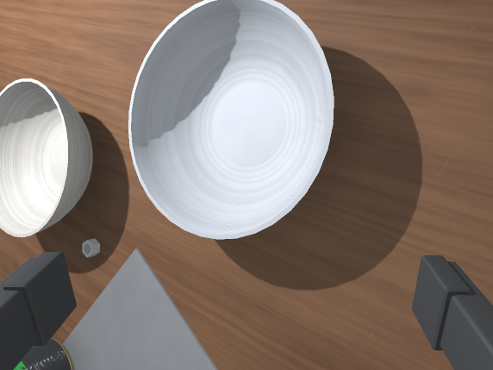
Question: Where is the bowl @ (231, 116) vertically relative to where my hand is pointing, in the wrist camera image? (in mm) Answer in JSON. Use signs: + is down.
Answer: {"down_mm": -16}

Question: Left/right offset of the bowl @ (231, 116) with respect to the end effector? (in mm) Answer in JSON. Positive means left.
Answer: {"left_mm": 28}

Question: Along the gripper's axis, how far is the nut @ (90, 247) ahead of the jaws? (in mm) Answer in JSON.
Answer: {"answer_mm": 198}

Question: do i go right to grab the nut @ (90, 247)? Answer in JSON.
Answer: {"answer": false}

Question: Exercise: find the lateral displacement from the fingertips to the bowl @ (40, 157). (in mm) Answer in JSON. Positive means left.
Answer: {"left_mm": 268}

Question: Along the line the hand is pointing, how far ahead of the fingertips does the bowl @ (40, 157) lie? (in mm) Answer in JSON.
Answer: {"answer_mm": 270}

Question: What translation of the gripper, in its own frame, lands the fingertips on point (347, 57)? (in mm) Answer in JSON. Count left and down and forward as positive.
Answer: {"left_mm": -60, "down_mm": -63, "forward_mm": 159}

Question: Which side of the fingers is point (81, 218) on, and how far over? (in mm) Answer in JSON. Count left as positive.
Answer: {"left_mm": 206}

